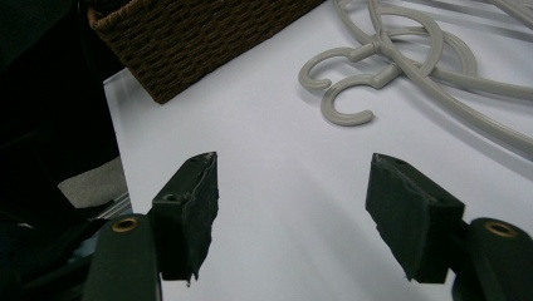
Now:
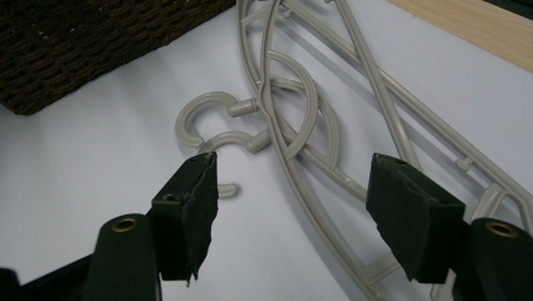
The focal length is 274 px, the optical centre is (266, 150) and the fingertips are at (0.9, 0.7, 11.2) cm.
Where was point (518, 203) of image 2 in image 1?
out of view
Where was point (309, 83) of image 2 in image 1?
[432, 19]
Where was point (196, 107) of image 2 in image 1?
[317, 62]
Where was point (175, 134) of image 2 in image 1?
[299, 85]
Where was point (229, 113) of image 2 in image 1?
[350, 59]
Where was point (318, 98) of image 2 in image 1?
[442, 33]
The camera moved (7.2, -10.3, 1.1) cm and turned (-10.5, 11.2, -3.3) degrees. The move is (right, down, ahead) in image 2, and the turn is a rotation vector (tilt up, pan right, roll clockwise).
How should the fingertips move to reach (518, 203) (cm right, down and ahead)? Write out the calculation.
Same point in image 1: out of view, so can't triangulate
Depth by eye ≈ 17.9 cm
Right of the camera = (x - centre x) × depth / focal length = (518 - 266) × 17.9 / 274 = 16.5 cm
Down from the camera = (y - centre y) × depth / focal length = (203 - 150) × 17.9 / 274 = 3.5 cm
From the fingertips = (right, down, depth) - fingertips = (16.5, 3.5, 17.9) - (0.9, 0.7, 11.2) = (15.6, 2.8, 6.7) cm
Would closing now pinch that exact spot? no
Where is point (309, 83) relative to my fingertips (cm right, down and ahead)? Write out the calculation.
Same point in image 1: (432, 19)
Lens distortion: small
Corrected for the turn = (432, 19) rotated by (10.5, -11.2, 3.3) degrees = (387, -23)
Shift in y = -23 - 83 = -106 px
Pixels from centre = -23 - 150 = -173 px
Depth = (focal length × move down - pixels from centre × move ahead) / shift = (274 × (-10.3) - (-173) × 1.1) / (-106) = (-2822.2 - (-190.3)) / (-106) = -2631.9 / (-106) = 24.8 cm
Right of the camera = (x - centre x) × depth / focal length = (309 - 266) × 24.8 / 274 = 3.9 cm
Down from the camera = (y - centre y) × depth / focal length = (83 - 150) × 24.8 / 274 = -6.1 cm
From the fingertips = (right, down, depth) - fingertips = (3.9, -6.1, 24.8) - (0.9, 0.7, 11.2) = (3.0, -6.8, 13.6) cm
Would closing now pinch that exact spot? no
